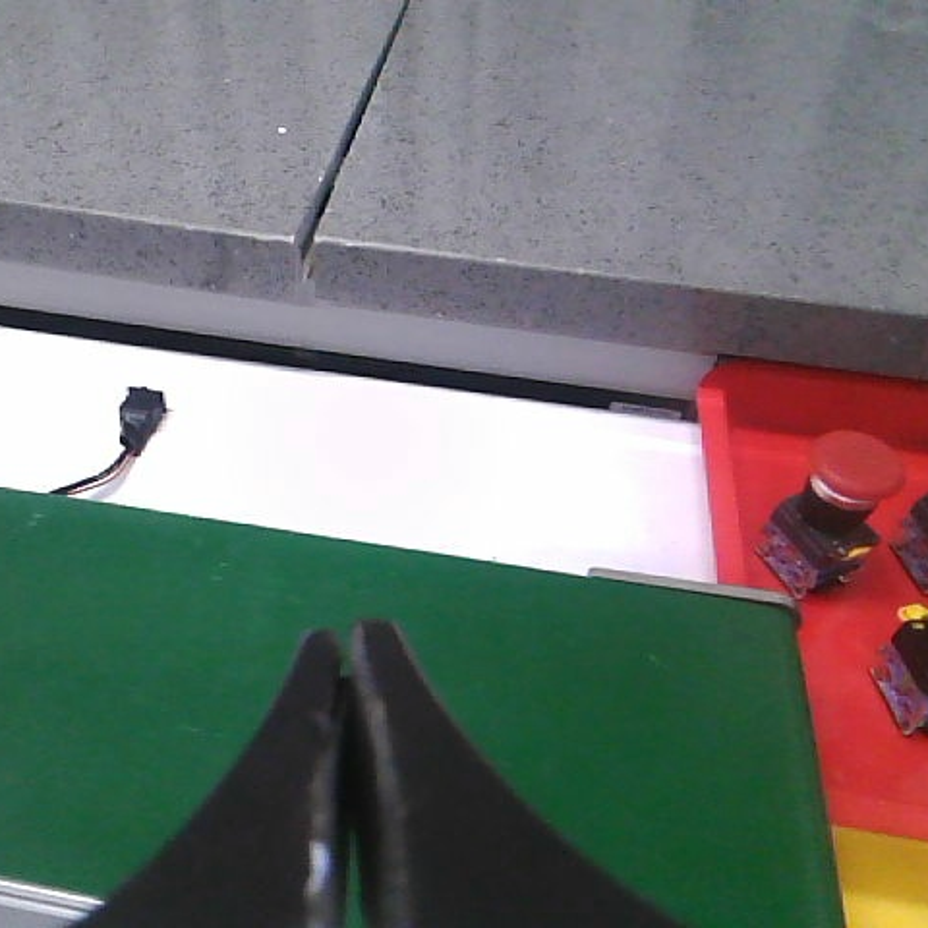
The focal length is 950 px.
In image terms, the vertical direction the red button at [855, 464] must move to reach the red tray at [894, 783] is down.
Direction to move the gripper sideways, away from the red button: left.
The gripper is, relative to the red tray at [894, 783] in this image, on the left.
